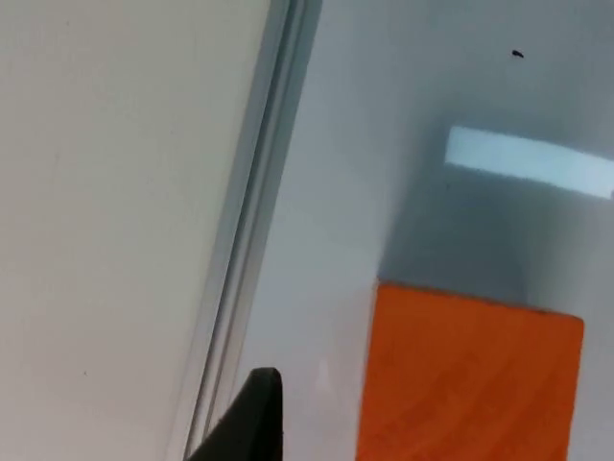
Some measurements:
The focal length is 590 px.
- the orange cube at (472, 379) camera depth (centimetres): 15.0
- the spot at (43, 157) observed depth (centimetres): 21.9
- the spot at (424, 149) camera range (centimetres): 20.4
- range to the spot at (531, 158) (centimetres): 20.0
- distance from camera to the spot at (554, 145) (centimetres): 20.0
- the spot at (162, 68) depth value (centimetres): 21.6
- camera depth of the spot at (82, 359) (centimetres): 21.5
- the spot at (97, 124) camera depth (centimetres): 21.7
